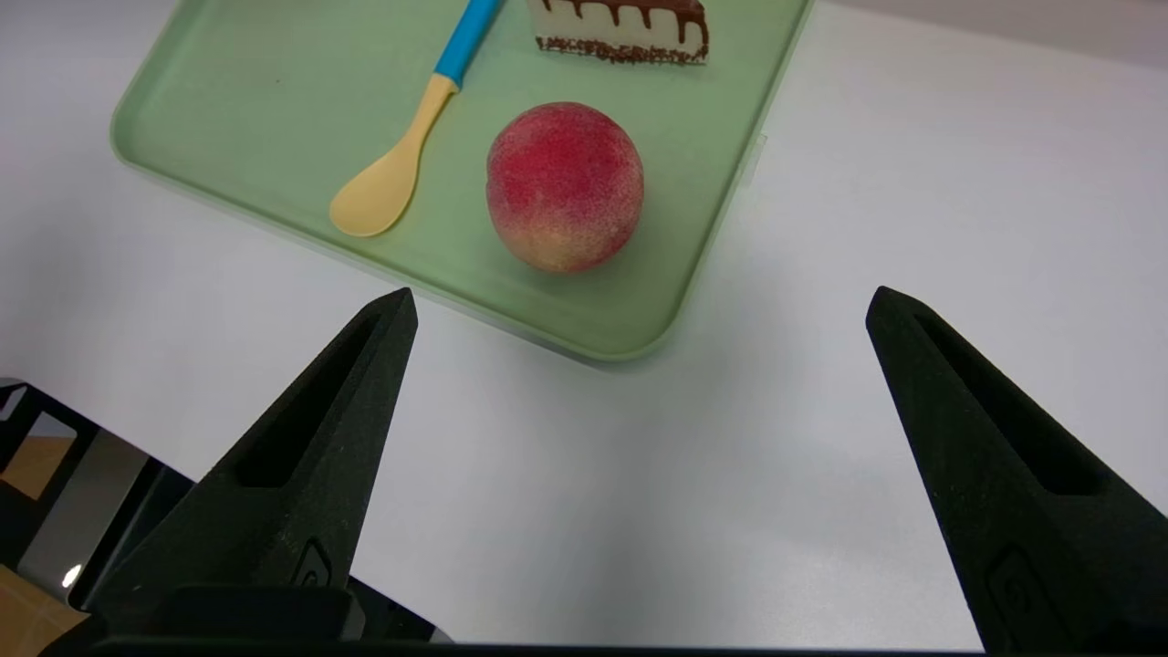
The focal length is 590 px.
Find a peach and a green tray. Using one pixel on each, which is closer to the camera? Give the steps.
Peach: pixel (566, 174), depth ≈ 23.9 cm
Green tray: pixel (274, 94), depth ≈ 36.4 cm
Comparison: 23.9 < 36.4
Closer: peach
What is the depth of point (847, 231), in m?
0.28
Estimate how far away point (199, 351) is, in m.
0.33
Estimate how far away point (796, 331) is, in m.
0.28
